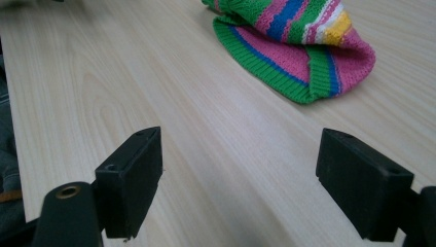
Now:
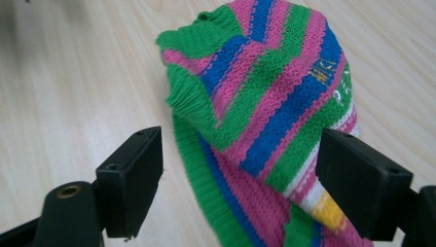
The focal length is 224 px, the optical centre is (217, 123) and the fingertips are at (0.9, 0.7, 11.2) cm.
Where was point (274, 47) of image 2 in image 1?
out of view
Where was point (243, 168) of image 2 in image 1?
[269, 35]
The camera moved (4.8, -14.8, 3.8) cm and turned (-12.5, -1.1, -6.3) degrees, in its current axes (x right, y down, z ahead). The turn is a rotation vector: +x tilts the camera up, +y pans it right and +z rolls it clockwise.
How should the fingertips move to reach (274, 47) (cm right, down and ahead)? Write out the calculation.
In image 1: out of view, so can't triangulate
Depth ≈ 17.9 cm
Right of the camera = (x - centre x) * depth / focal length = (274 - 217) * 17.9 / 224 = 4.6 cm
Down from the camera = (y - centre y) * depth / focal length = (47 - 123) * 17.9 / 224 = -6.1 cm
From the fingertips = (right, down, depth) - fingertips = (4.6, -6.1, 17.9) - (0.9, 0.7, 11.2) = (3.7, -6.8, 6.7) cm
Between the fingers? no
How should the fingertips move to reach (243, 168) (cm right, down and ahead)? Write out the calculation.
In image 1: (269, 35)
Lens distortion: small
Without the rotation = (269, 35) rotated by (12.5, 1.1, 6.3) degrees = (293, -21)
Parallax in y = -21 - 168 = -189 px
Pixels from centre = -21 - 123 = -144 px
Depth = (focal length * move down - pixels from centre * move ahead) / parallax = (224 * (-14.8) - (-144) * 3.8) / (-189) = (-3315.2 - (-547.2)) / (-189) = -2768 / (-189) = 14.6 cm
Right of the camera = (x - centre x) * depth / focal length = (243 - 217) * 14.6 / 224 = 1.7 cm
Down from the camera = (y - centre y) * depth / focal length = (168 - 123) * 14.6 / 224 = 2.9 cm
From the fingertips = (right, down, depth) - fingertips = (1.7, 2.9, 14.6) - (0.9, 0.7, 11.2) = (0.8, 2.2, 3.4) cm
Between the fingers? no
